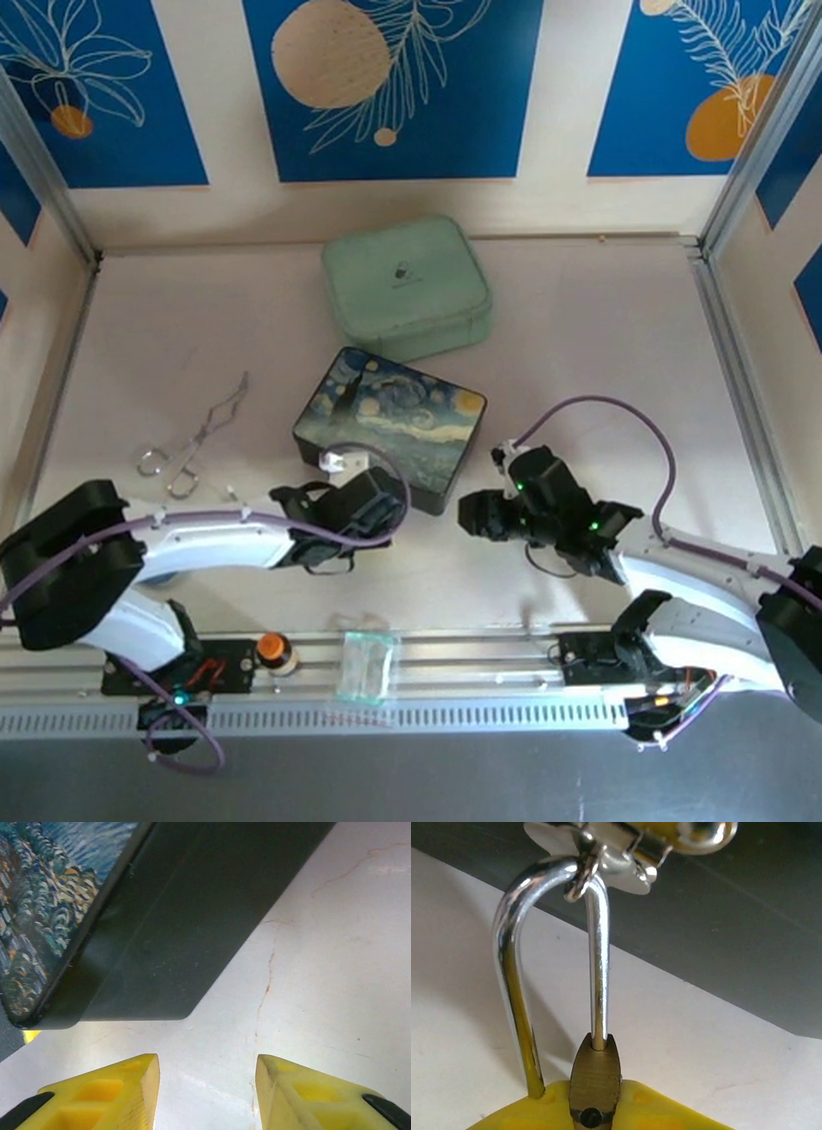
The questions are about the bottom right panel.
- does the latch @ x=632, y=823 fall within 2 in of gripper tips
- No.
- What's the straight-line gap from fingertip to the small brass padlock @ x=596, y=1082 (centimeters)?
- Around 1.6 cm.
